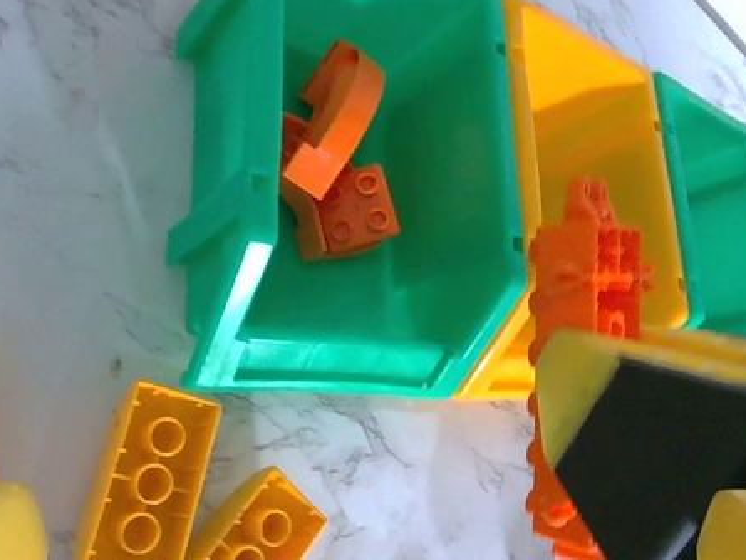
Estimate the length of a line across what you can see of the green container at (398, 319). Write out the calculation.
Physical size ≈ 12.9 cm
Edge pixels: (195, 156), (513, 156)
Size in the image = 513 − 195 = 318 px
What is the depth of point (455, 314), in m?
0.278
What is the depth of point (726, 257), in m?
0.425
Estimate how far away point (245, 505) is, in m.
0.232
